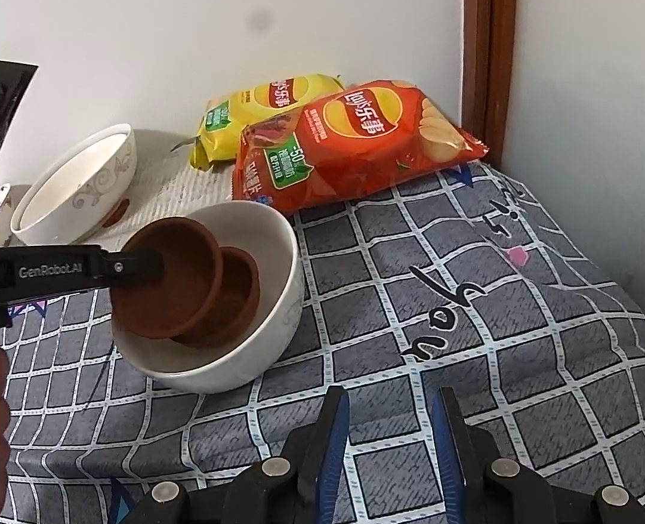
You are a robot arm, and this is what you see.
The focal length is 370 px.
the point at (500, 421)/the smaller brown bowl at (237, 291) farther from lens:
The smaller brown bowl at (237, 291)
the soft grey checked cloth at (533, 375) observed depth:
17.2 cm
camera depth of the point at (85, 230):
35.2 cm
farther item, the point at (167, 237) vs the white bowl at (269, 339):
The point at (167, 237)
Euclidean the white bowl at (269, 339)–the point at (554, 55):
40.5 cm
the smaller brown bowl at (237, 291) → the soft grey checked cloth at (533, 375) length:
17.7 cm
